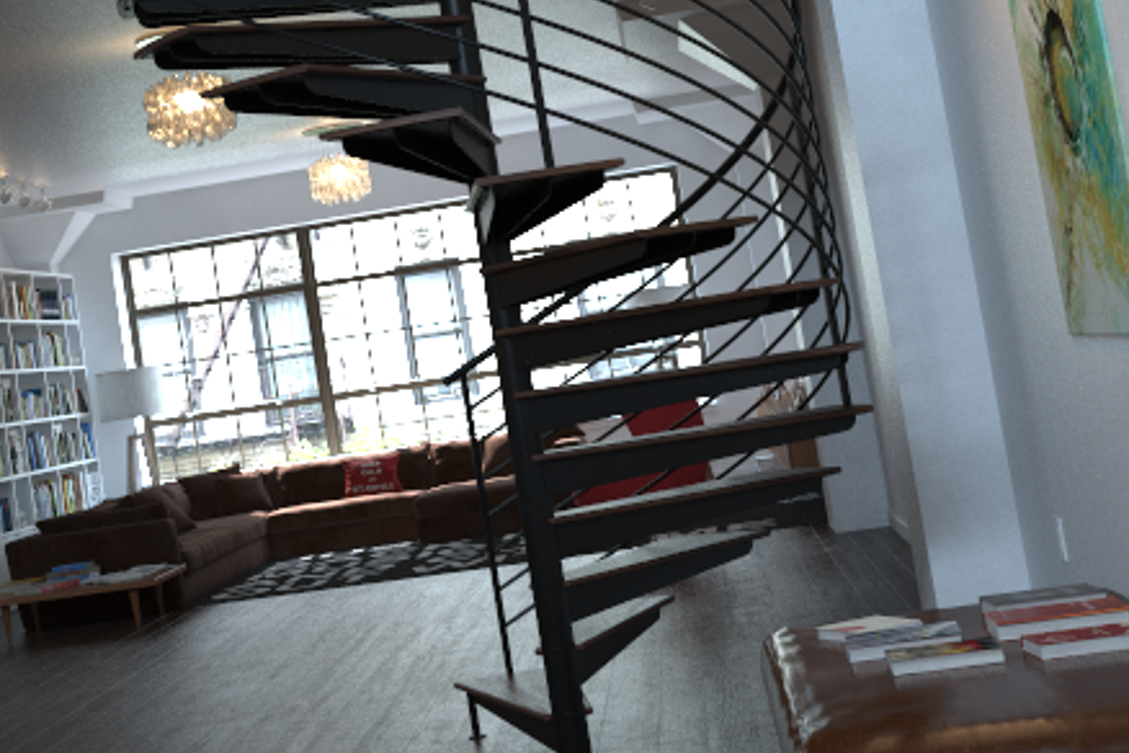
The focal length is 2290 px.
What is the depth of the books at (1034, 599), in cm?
533.9
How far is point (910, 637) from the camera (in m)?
5.024
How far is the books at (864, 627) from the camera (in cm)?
536.5
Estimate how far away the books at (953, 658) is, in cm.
477.4
